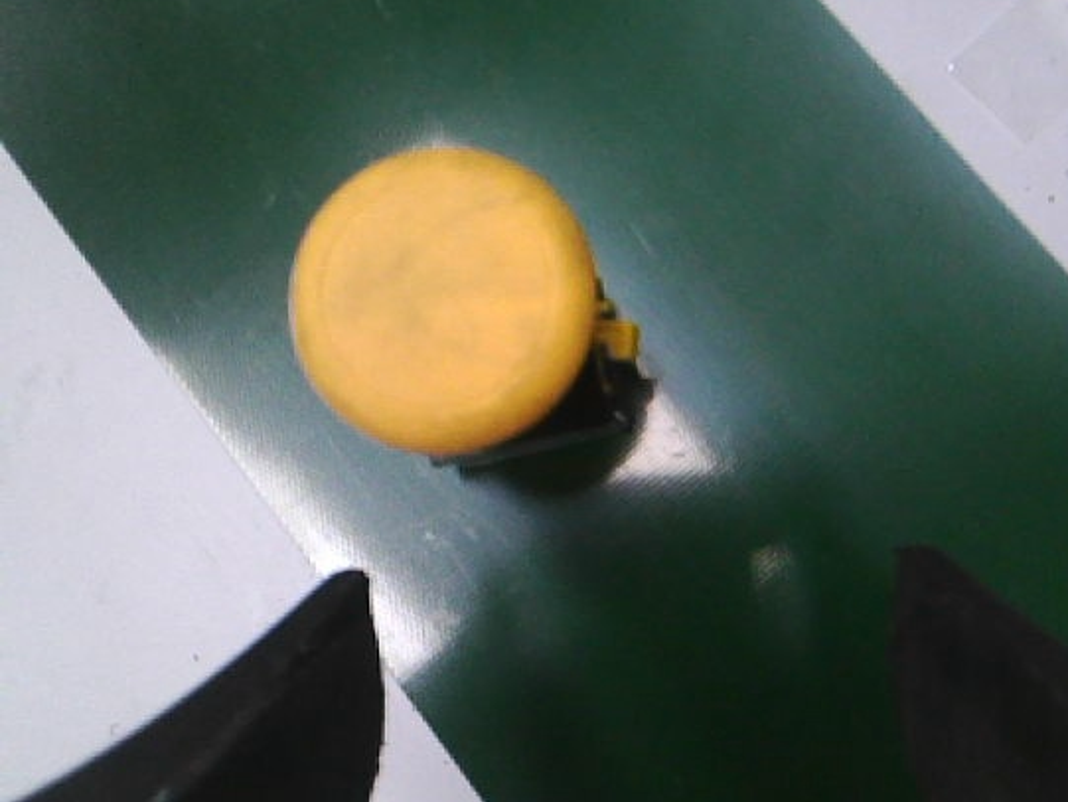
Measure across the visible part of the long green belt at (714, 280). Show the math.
True span ≈ 14.5 cm
Opposite edges: (326, 566), (926, 125)
Apparent span = √((926 - 326)² + (566 - 125)²) = 745 px
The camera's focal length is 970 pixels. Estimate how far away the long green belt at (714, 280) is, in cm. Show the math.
Depth = focal length × true span / apparent span = 970 × 14.5 / 745 = 18.9 cm
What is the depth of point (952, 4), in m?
0.269
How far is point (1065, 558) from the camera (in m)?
0.180
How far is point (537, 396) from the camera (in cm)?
11.5
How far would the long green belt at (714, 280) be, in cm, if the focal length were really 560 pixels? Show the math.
Depth = focal length × true span / apparent span = 560 × 14.5 / 745 = 10.9 cm
